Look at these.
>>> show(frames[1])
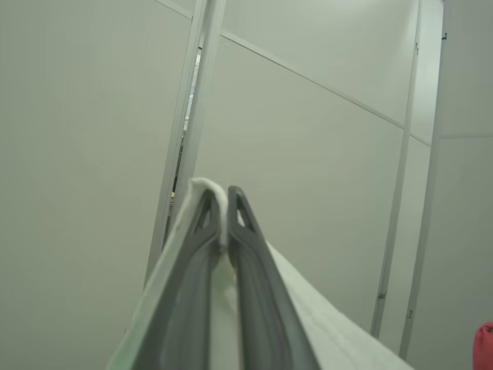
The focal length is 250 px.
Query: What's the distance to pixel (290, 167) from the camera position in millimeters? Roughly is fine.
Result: 837
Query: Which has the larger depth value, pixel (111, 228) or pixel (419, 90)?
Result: pixel (419, 90)
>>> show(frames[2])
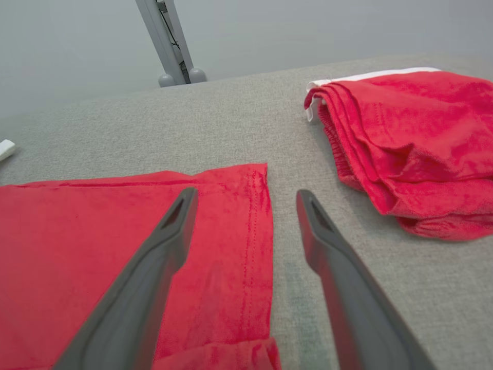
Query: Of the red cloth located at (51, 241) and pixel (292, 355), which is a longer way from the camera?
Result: red cloth located at (51, 241)
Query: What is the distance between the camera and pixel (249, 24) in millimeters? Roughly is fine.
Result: 533
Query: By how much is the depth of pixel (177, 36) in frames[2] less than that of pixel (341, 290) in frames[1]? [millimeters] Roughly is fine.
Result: 452
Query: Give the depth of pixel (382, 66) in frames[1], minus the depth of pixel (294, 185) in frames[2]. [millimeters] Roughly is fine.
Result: 902
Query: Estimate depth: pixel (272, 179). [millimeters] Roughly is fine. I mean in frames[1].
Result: 800
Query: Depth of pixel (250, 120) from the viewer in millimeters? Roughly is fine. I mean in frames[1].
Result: 742
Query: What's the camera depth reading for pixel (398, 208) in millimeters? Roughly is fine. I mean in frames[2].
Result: 136
